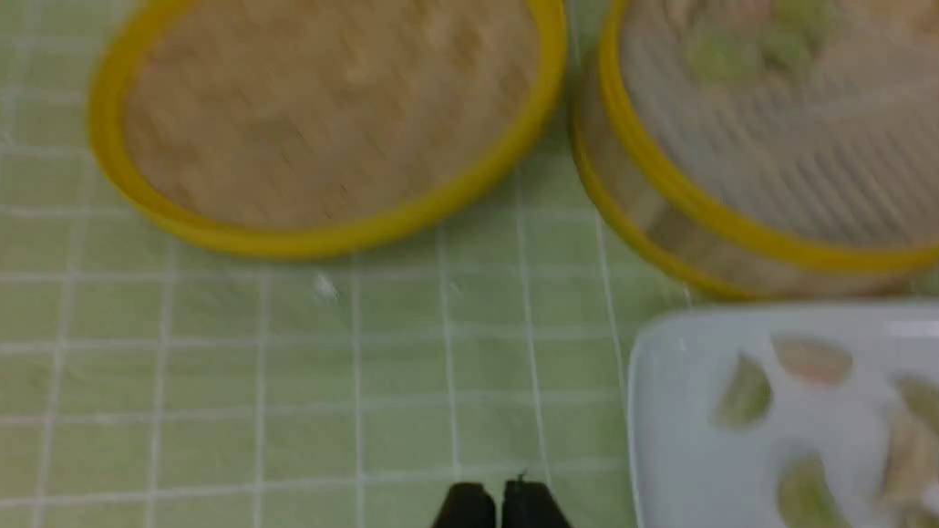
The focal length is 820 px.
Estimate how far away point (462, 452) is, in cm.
41.3
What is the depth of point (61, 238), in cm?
43.1
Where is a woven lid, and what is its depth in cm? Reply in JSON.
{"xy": [853, 147], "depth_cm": 50.8}
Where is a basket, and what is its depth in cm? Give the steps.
Position in the image: (310, 121)
Edge pixels: (89, 129), (542, 129)
Size in the image = 542 - 89 = 453 px
Real size ≈ 24.2 cm
Distance = focal length * real size / size in the image = 820 * 24.2 / 453 = 43.8 cm
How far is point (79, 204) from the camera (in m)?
0.441
